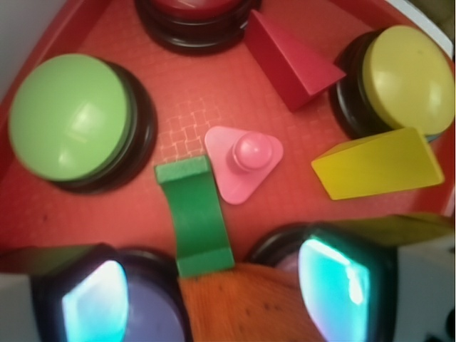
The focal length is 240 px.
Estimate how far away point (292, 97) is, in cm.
14.5
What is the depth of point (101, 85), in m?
0.13
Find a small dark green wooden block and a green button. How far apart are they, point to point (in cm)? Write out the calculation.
Small dark green wooden block: at (196, 217), depth ≈ 13.9 cm
Green button: at (68, 117), depth ≈ 12.3 cm
Offset across the image ≈ 8.8 cm
Depth offset = 13.9 − 12.3 = 1.6 cm
Straight-line distance = √(offset across the image² + depth offset²) = √(8.8² + 1.6²) = 8.9 cm
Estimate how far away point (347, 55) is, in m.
0.15
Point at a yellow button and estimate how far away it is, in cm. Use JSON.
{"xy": [406, 75], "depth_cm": 12.3}
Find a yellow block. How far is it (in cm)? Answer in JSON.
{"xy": [377, 167], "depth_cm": 12.0}
